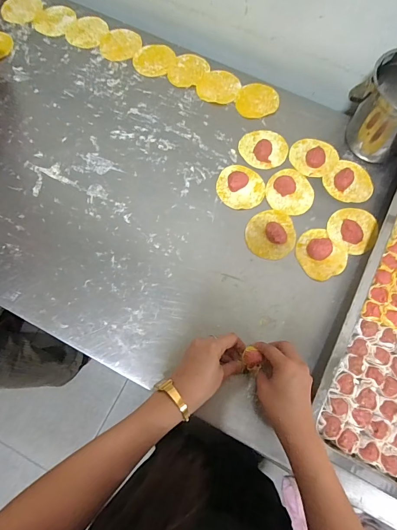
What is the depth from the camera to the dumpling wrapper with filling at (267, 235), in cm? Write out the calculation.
Edges: (244, 235), (296, 235)
Physical size across the line of sight ≈ 8.5 cm
Size in the image = 296 - 244 = 52 px
Focal length ≈ 330 px
Distance from the camera = focal length × physical size / size in the image = 330 × 8.5 / 52 = 53.9 cm
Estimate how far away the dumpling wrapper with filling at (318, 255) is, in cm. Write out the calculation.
Edges: (301, 235), (340, 274)
Physical size across the line of sight ≈ 9.0 cm
Size in the image = √((340 - 301)² + (274 - 235)²) = 55 px
Distance from the camera = focal length × physical size / size in the image = 330 × 9.0 / 55 = 54.0 cm
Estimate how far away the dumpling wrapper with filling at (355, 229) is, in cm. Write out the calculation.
Edges: (326, 230), (378, 230)
Physical size across the line of sight ≈ 8.8 cm
Size in the image = 378 - 326 = 52 px
Distance from the camera = focal length × physical size / size in the image = 330 × 8.8 / 52 = 55.8 cm
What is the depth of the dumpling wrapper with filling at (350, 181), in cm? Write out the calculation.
Edges: (322, 182), (372, 182)
Physical size across the line of sight ≈ 8.9 cm
Size in the image = 372 - 322 = 50 px
Distance from the camera = focal length × physical size / size in the image = 330 × 8.9 / 50 = 58.7 cm
